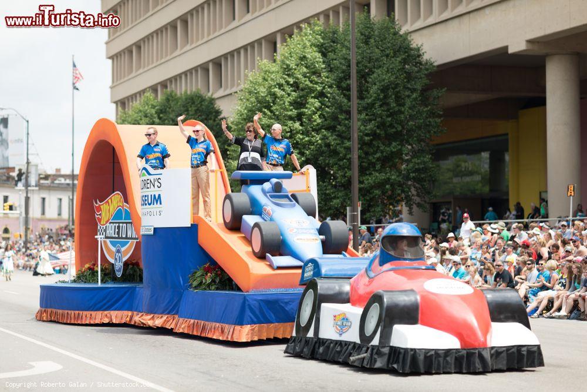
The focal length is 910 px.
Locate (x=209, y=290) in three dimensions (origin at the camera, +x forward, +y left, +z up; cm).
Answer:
(1565, 143, -162)

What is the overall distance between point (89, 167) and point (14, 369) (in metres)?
10.5

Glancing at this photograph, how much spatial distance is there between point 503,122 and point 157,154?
113 ft

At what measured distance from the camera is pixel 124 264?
2064 cm

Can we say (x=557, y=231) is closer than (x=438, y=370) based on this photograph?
No

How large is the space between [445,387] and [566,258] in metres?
12.1

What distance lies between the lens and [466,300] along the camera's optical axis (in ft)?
37.7

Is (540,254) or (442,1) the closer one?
(540,254)

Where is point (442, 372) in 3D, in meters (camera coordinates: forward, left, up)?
(11.12, -1.81, -2.14)

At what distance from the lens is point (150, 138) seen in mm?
18156

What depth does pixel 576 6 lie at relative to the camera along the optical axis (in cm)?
3159

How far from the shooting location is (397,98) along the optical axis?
37500 millimetres

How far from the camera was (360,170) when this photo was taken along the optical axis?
37.2 m

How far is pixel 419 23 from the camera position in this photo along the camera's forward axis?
40.4m

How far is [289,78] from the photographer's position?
39.3 meters

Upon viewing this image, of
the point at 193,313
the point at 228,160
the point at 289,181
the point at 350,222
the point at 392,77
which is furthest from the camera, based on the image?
the point at 228,160

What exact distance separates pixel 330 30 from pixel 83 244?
68.3 ft

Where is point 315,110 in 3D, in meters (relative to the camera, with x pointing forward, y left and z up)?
(37.59, -0.91, 3.50)

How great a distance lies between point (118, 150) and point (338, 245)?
628 cm

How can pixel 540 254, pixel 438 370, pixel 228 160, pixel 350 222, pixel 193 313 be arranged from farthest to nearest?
pixel 228 160 > pixel 350 222 > pixel 540 254 > pixel 193 313 > pixel 438 370

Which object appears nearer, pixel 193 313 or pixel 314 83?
pixel 193 313

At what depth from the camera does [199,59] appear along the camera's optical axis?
65.4 meters

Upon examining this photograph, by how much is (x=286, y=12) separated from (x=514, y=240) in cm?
3142
